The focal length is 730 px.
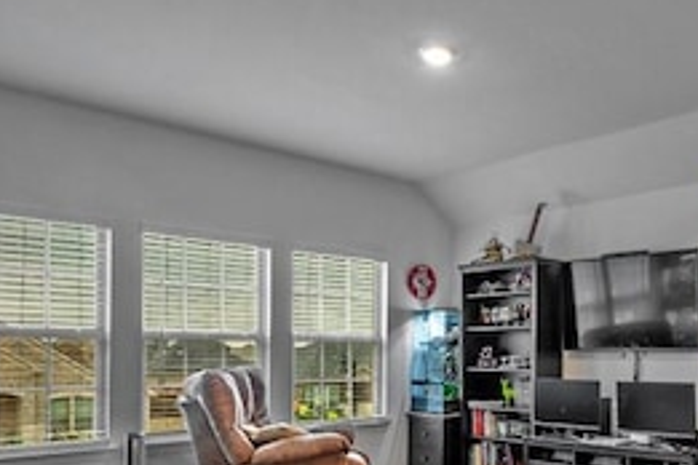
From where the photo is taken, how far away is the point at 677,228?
4.95 meters

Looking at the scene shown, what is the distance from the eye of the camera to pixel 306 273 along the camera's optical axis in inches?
240

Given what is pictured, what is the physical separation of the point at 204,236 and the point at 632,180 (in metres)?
3.07

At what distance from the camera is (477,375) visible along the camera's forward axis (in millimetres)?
6202

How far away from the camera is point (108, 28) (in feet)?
13.5

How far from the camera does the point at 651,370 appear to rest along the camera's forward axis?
4.96 meters

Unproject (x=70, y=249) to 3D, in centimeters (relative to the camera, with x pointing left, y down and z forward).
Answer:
(163, 16, 525)

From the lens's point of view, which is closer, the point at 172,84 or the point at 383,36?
the point at 383,36

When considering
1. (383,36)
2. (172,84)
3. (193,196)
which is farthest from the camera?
(193,196)

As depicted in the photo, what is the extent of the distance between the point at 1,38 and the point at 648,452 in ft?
13.8

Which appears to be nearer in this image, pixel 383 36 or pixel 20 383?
pixel 383 36

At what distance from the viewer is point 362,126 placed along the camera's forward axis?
17.4 feet

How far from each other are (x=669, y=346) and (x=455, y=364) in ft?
6.67

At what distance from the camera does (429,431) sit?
612 centimetres

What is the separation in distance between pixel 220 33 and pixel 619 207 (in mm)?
3029

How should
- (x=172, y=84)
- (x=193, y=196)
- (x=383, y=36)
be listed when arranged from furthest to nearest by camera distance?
(x=193, y=196)
(x=172, y=84)
(x=383, y=36)

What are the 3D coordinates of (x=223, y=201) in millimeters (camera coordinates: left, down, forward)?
(812, -179, 5743)

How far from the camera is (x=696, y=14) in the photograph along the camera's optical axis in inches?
127

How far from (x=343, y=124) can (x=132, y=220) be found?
1.50 m

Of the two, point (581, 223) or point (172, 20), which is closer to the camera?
point (172, 20)

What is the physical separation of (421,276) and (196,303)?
76.1 inches

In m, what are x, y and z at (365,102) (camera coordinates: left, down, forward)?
(-0.15, -0.77, 4.81)

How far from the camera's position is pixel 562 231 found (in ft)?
19.0
